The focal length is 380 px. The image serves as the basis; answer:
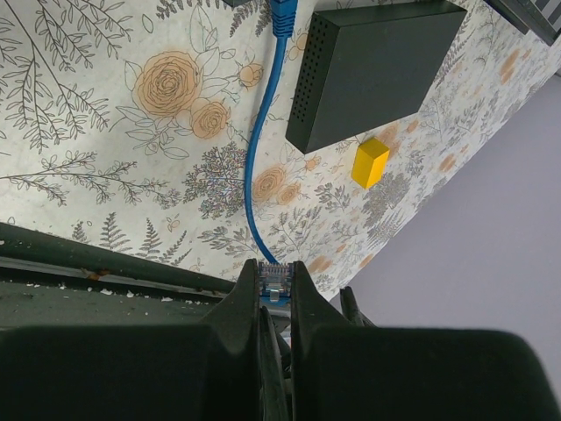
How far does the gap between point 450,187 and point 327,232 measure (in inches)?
16.96

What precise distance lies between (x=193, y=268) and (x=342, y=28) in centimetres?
23.8

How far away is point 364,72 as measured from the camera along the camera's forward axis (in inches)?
10.93

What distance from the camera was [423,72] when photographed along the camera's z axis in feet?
1.096

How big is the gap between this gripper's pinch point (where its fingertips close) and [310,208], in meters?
0.285

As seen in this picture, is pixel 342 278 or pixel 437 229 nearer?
pixel 342 278

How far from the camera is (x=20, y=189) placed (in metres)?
0.194

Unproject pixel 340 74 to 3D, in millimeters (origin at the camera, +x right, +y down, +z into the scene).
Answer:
(42, -94, 260)

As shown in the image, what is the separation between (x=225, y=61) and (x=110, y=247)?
14.9cm

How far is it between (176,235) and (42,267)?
0.094m

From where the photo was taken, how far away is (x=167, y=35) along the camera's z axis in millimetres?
191

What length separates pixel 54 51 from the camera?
0.536ft

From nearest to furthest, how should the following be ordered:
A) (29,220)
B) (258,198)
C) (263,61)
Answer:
1. (29,220)
2. (263,61)
3. (258,198)

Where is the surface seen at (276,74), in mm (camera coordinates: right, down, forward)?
(-2, -86, 239)

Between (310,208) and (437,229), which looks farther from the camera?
(437,229)

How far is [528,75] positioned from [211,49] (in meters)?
0.640

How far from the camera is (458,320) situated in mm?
741

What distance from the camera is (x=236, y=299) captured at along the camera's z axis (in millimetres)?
100

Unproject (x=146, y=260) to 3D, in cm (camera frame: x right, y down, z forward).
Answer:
(-10.8, 4.1, 30.7)

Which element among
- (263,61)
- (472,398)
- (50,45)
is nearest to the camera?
(472,398)

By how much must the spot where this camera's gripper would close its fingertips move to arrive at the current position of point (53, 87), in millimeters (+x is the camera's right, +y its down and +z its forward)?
(-104, -77, 23)

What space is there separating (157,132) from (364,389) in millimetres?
219

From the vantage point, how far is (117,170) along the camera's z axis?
22.5 cm

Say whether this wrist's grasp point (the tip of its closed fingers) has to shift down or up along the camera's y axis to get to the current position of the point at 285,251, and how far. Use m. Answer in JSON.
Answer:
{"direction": "down", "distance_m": 0.030}

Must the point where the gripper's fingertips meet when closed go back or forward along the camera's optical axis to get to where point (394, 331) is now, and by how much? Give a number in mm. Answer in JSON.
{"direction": "back", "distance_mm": 115}

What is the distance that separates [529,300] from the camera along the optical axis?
70.4 centimetres

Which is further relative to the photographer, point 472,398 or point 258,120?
point 258,120
